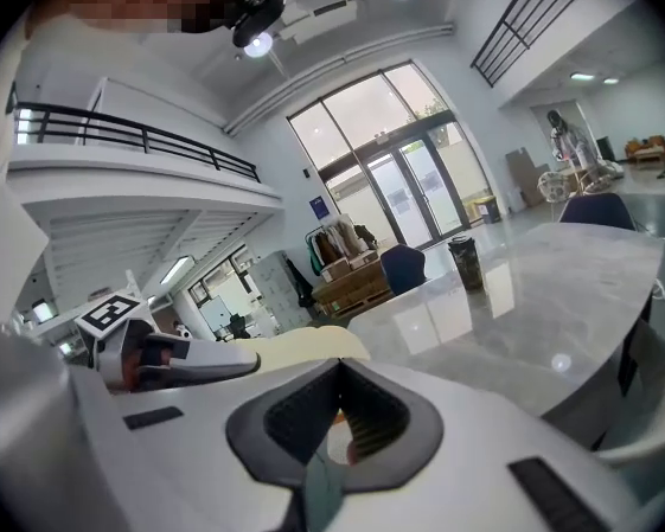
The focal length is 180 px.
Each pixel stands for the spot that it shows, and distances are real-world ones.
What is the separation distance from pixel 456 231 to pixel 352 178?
2.69 m

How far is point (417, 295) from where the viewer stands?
0.71 meters

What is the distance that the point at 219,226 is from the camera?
352.0 centimetres

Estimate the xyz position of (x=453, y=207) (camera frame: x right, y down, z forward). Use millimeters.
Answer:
(2720, -1340, 3490)

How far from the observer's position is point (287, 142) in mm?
3685

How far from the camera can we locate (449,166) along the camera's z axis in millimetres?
3271

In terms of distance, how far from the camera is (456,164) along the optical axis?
3209 millimetres

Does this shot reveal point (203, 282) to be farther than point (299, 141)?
Yes

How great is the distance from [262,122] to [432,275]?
5106mm

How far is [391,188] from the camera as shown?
3.78 meters

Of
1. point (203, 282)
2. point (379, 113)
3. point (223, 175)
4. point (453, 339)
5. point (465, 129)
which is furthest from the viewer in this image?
point (203, 282)

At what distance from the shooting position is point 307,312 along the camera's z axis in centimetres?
390.3

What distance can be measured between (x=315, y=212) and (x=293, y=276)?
4.906ft

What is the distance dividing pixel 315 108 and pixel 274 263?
3918mm

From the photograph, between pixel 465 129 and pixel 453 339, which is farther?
pixel 465 129

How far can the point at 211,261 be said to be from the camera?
4.63 meters

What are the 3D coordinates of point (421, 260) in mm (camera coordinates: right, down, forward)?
(787, -57, 1483)

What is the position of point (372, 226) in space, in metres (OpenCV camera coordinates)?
(0.923, -0.906, 4.015)

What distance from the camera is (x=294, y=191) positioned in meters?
3.86

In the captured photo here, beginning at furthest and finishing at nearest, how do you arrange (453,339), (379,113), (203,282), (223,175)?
(203,282) > (379,113) > (223,175) > (453,339)

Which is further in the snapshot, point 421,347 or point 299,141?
point 299,141

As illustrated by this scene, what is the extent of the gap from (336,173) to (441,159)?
2.42 metres

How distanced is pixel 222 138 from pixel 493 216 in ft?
20.01
